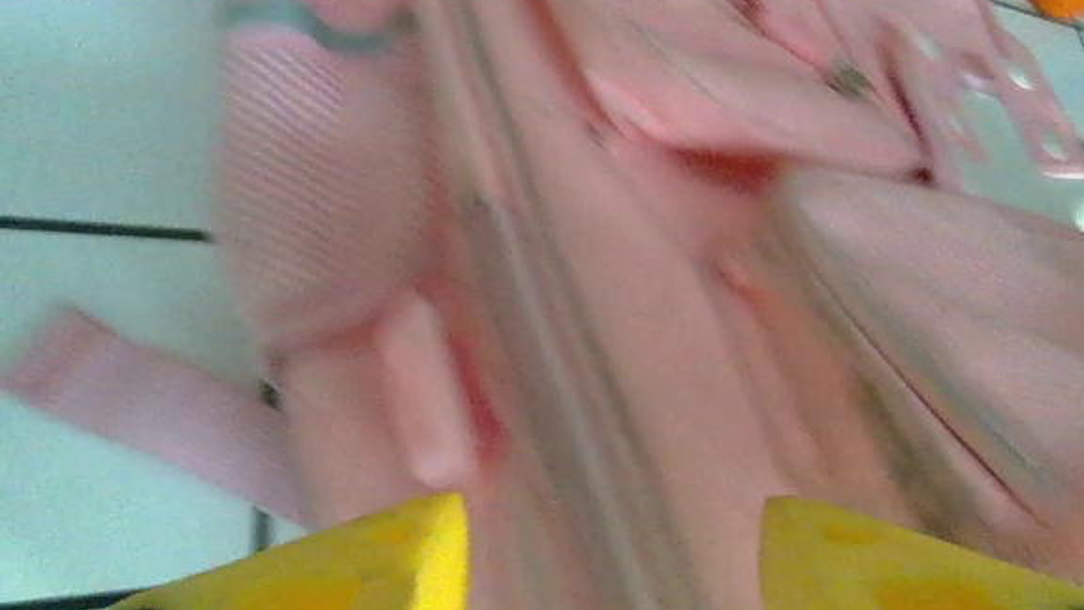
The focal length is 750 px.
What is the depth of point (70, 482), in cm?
19.0
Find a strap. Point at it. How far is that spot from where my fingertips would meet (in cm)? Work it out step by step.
Where the fingertips would meet: pixel (609, 533), depth ≈ 9.4 cm
Strap: pixel (132, 394), depth ≈ 20.2 cm
Ahead = object depth - fingertip depth = 20.2 - 9.4 = 10.8 cm
Right of the fingertips ≈ -12.9 cm
Down from the fingertips ≈ 0.2 cm
Straight-line distance = sqrt(ahead^2 + right^2 + down^2) = sqrt(10.8^2 + (-12.9)^2 + 0.2^2) = 16.8 cm
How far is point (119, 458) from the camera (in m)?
0.20
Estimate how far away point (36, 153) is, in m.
0.21
